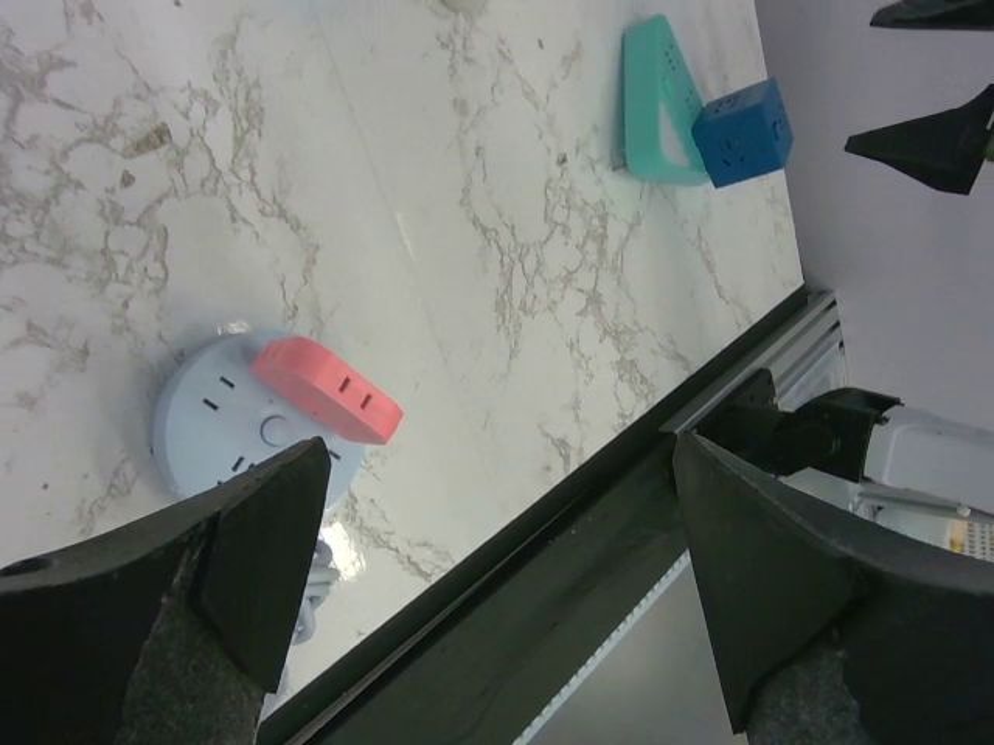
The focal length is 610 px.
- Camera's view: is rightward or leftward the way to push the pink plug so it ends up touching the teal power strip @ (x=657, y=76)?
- rightward
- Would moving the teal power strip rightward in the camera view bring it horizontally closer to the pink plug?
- no
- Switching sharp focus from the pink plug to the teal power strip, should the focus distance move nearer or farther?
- farther
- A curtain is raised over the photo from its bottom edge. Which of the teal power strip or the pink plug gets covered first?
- the pink plug
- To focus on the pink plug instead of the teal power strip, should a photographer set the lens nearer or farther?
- nearer
